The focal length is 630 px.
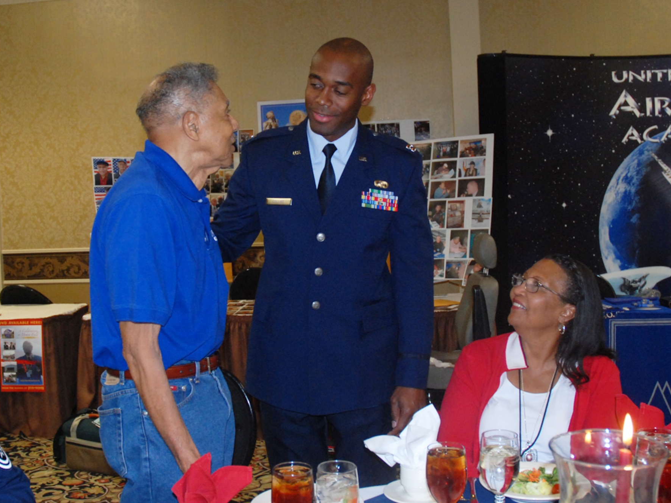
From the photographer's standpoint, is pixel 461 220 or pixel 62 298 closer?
pixel 461 220

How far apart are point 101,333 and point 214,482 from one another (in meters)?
0.48

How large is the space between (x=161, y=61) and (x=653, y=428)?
5746 millimetres

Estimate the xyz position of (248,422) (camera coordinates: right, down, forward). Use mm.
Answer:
(-246, 486, 1800)

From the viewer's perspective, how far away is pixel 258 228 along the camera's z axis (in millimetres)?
1985

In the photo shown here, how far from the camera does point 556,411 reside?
1837 mm

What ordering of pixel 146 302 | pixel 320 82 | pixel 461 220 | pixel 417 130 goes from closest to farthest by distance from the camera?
pixel 146 302 < pixel 320 82 < pixel 461 220 < pixel 417 130

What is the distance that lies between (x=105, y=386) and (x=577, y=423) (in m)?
1.28

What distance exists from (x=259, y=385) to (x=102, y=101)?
5.05 meters

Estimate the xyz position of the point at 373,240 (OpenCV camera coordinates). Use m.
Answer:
(0.11, -0.03, 1.78)

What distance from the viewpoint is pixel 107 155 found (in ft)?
20.1

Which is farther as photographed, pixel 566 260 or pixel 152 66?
pixel 152 66

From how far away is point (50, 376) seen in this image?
3905 mm

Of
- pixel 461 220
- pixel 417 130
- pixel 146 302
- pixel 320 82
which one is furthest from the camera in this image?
pixel 417 130

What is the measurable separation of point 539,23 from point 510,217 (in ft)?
7.19

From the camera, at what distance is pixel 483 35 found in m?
5.66

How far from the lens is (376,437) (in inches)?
47.0

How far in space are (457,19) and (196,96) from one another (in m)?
4.78

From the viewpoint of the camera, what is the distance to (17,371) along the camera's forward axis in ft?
12.7

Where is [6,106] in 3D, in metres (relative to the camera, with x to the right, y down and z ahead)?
(-3.20, -1.41, 6.21)

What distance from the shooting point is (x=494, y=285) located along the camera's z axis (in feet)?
10.8

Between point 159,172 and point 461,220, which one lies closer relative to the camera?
point 159,172

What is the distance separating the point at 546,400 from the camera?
1.86 metres
